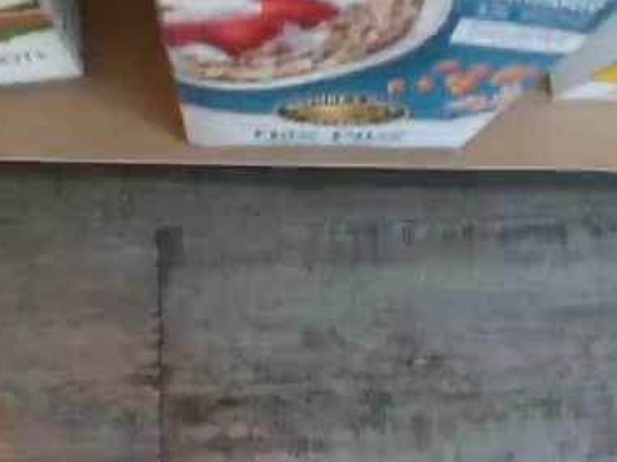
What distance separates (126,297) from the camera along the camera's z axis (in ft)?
1.680

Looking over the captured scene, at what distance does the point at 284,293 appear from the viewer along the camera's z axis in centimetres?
51.8

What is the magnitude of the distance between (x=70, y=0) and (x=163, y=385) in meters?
0.210

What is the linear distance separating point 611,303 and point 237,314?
19.9cm

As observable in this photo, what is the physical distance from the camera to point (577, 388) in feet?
1.726

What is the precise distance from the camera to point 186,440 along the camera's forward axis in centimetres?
51.0

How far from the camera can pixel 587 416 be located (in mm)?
525

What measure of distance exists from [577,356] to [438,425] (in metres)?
0.083

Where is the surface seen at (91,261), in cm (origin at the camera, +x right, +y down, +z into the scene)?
(-11.6, 1.6, 51.2)

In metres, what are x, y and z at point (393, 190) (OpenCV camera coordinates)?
(0.046, -0.022, 0.525)

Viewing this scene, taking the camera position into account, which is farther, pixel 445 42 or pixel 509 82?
pixel 509 82

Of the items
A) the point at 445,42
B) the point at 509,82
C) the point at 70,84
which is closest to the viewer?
the point at 445,42

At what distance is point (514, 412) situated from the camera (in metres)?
0.523

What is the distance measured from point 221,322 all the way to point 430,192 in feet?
0.435

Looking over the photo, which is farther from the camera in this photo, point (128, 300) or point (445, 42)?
point (128, 300)

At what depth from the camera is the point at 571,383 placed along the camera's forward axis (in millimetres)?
526

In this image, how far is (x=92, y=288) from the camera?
0.511 m

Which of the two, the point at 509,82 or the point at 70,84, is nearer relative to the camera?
the point at 509,82

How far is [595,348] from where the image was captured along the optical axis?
52.8 cm

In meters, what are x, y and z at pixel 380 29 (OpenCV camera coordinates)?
(0.022, -0.060, 0.290)

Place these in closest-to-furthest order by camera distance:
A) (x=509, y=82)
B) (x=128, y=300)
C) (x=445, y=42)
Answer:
(x=445, y=42), (x=509, y=82), (x=128, y=300)

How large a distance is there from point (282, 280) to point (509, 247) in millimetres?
123

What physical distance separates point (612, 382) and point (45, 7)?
0.353m
